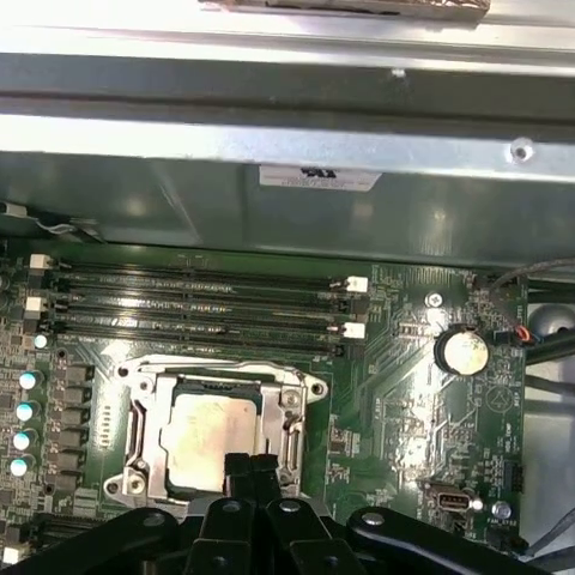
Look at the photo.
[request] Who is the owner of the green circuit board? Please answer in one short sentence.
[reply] The photo does not show who owns the circuit board, so I cannot tell.
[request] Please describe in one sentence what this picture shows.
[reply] The picture shows black gripper fingers above a green computer motherboard, with a processor in a metal frame, memory slots and a round battery, mounted inside a metal chassis.
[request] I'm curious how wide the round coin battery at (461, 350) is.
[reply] Close to 2.4 cm.
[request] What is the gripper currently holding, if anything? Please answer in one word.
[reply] Nothing
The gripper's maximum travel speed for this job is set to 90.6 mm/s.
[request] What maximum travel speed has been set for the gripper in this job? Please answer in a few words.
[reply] 90.6 mm/s
